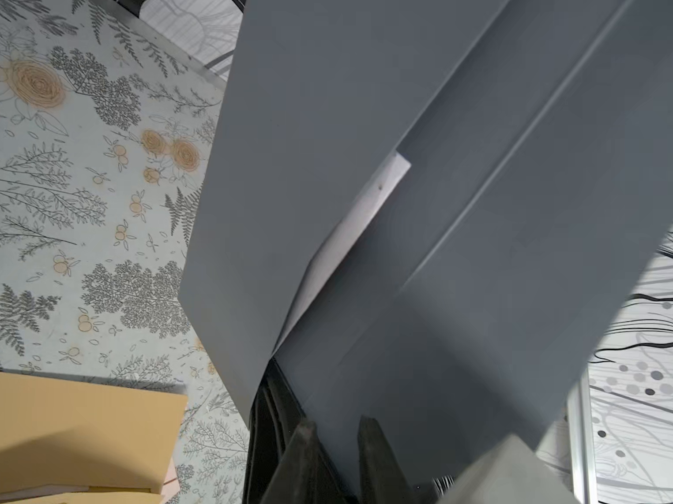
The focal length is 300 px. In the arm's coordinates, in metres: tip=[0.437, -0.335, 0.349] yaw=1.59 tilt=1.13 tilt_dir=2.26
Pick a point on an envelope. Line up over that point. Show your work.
Envelope: at (15, 439)
Spot straight below the gripper: (333, 432)
Gap right in the picture ≈ 0.004 m
Gap up in the picture ≈ -0.069 m
Picture right, in the arm's axes = (cos(yaw), sin(yaw)) = (cos(1.59), sin(1.59)) = (-0.019, 1.000)
Picture up, in the arm's axes = (-sin(yaw), cos(yaw)) = (-1.000, -0.019)
Move = gap right × picture right + gap up × picture up = 0.004 × (-0.019, 1.000) + (-0.069) × (-1.000, -0.019) = (0.069, 0.005) m
New position = tip + move = (0.437, -0.335) + (0.069, 0.005) = (0.506, -0.330) m
Length of the move = √(0.069² + 0.005²) = 0.069 m
Lined up before moving (within 0.02 m)? 0.069 ≥ 0.02, so no
